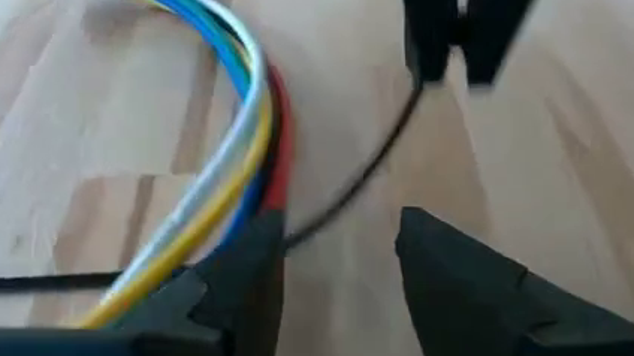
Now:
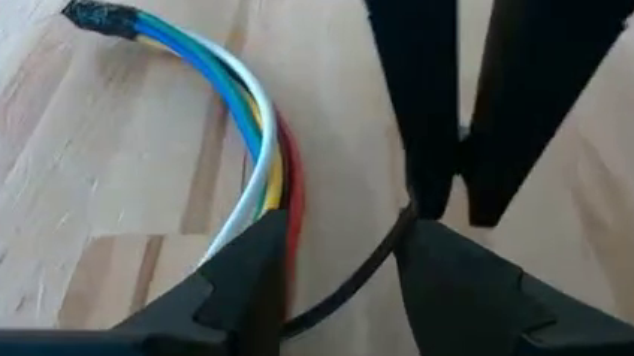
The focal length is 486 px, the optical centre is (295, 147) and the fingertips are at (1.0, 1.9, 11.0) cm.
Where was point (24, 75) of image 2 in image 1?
[12, 35]
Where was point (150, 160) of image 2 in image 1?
[140, 108]
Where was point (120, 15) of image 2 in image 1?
out of view
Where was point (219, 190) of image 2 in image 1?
[209, 130]
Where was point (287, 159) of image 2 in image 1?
[276, 94]
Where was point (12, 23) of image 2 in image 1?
out of view
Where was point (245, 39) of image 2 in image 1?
out of view
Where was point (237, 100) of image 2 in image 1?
[226, 47]
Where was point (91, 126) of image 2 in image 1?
[81, 80]
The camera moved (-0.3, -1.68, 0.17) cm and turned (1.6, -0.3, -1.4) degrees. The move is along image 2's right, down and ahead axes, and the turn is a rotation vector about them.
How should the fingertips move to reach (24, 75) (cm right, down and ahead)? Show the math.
In image 1: (12, 35)
Lens distortion: small
Corrected for the turn = (12, 35) rotated by (-1.6, 0.3, 1.4) degrees = (20, 43)
Parallax in y = 43 - 75 = -32 px
Pixels from centre = 43 - 147 = -104 px
Depth = (focal length * move down - pixels from centre * move ahead) / parallax = (486 * (-1.68) - (-104) * 0.17) / (-32) = (-816.48 - (-17.68)) / (-32) = -798.8 / (-32) = 25.0 cm
Right of the camera = (x - centre x) * depth / focal length = (24 - 295) * 25.0 / 486 = -13.9 cm
Down from the camera = (y - centre y) * depth / focal length = (75 - 147) * 25.0 / 486 = -3.7 cm
Offset = (right, down, depth) - fingertips = (-13.9, -3.7, 25.0) - (1.0, 1.9, 11.0) = (-14.9, -5.6, 14.0) cm
Between the fingers? no
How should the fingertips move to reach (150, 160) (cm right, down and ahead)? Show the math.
In image 1: (140, 108)
Lens distortion: small
Corrected for the turn = (140, 108) rotated by (-1.6, 0.3, 1.4) degrees = (144, 118)
Parallax in y = 118 - 160 = -42 px
Pixels from centre = 118 - 147 = -29 px
Depth = (focal length * move down - pixels from centre * move ahead) / parallax = (486 * (-1.68) - (-29) * 0.17) / (-42) = (-816.48 - (-4.93)) / (-42) = -811.55 / (-42) = 19.3 cm
Right of the camera = (x - centre x) * depth / focal length = (150 - 295) * 19.3 / 486 = -5.8 cm
Down from the camera = (y - centre y) * depth / focal length = (160 - 147) * 19.3 / 486 = 0.5 cm
Offset = (right, down, depth) - fingertips = (-5.8, 0.5, 19.3) - (1.0, 1.9, 11.0) = (-6.8, -1.4, 8.3) cm
Between the fingers? no
